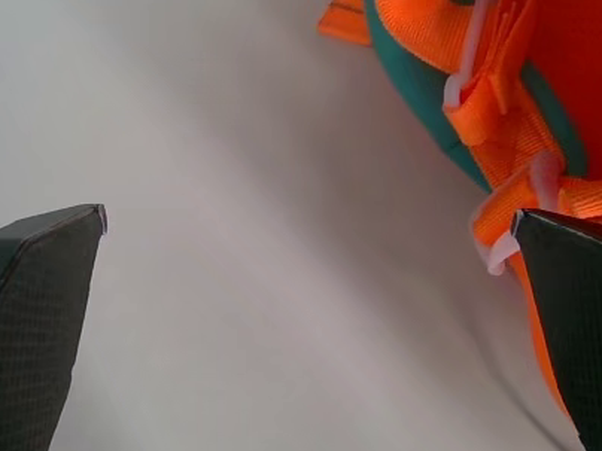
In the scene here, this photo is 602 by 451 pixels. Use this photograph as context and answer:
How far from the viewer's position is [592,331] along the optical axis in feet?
0.262

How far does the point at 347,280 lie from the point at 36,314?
5.36 inches

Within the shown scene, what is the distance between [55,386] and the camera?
7.9 centimetres

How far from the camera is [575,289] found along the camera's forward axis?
0.084 meters

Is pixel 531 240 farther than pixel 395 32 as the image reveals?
No

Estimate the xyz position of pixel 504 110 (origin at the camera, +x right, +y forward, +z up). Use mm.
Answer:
(53, 154, 30)

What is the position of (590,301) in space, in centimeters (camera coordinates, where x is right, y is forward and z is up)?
(3.9, 8.0, -1.0)

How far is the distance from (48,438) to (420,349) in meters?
0.131

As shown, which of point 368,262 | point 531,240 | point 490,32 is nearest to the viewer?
point 531,240

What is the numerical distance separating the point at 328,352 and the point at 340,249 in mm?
36

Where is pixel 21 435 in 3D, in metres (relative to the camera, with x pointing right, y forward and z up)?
(-0.033, 0.069, -0.025)

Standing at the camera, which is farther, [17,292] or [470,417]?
[470,417]

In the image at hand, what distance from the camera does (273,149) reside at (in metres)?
0.223

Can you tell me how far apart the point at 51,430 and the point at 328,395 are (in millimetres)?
114

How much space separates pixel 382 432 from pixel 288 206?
0.082 meters

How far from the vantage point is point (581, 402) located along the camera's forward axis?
8.3 centimetres

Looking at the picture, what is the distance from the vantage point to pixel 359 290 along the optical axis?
197mm

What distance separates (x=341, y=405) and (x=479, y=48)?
10.9cm

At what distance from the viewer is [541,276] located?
96 millimetres

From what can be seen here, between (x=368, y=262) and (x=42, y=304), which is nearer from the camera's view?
(x=42, y=304)

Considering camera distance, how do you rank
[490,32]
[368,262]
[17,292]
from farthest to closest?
1. [368,262]
2. [490,32]
3. [17,292]

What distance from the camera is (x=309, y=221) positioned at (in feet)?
0.686

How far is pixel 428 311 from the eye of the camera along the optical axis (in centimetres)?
19.2
